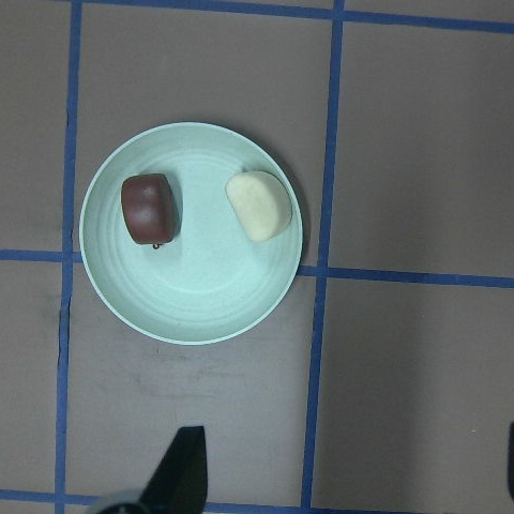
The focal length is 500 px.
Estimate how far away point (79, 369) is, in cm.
48.1
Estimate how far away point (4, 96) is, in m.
0.463
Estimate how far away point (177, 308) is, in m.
0.472
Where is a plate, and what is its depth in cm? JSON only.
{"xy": [199, 289], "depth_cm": 47.4}
